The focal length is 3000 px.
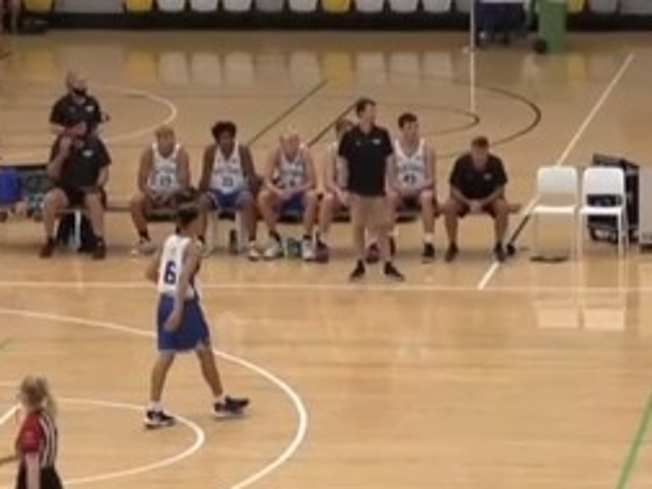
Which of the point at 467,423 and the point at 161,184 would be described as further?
the point at 161,184

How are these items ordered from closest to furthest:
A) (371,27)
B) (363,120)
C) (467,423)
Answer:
(467,423) → (363,120) → (371,27)

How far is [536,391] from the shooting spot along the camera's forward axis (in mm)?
23351

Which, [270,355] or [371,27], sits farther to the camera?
[371,27]

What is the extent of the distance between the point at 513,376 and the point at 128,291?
4.93 metres

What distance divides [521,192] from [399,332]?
629 cm

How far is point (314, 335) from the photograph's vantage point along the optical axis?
2553cm

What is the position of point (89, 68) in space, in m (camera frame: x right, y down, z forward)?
(-3.32, -2.47, 42.47)

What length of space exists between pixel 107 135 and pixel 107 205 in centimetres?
588

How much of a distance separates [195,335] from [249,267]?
647 centimetres

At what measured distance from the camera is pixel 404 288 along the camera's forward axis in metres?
27.3

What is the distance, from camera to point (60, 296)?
2732 centimetres

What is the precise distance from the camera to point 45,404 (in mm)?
17526

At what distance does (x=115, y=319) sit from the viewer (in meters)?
26.3

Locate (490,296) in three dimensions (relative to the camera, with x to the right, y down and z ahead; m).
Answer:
(1.47, 0.47, 26.96)

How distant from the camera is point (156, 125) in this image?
36.8 meters

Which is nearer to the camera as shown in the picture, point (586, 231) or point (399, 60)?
point (586, 231)

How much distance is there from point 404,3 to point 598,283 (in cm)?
1899

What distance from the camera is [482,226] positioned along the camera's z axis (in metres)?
30.3

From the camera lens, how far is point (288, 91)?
39622mm

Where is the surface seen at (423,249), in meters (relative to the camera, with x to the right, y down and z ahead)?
(0.94, 0.05, 28.98)

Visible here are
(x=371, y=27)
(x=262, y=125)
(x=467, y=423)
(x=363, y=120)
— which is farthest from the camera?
(x=371, y=27)

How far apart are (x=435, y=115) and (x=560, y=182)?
878 centimetres
